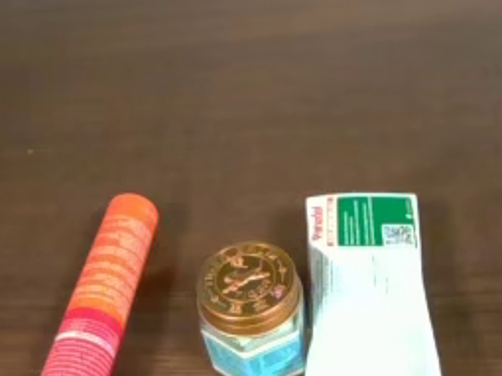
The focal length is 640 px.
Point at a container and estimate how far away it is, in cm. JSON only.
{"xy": [252, 310], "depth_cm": 23.6}
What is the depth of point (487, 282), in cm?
28.5
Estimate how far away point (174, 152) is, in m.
0.398
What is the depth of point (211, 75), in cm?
46.0
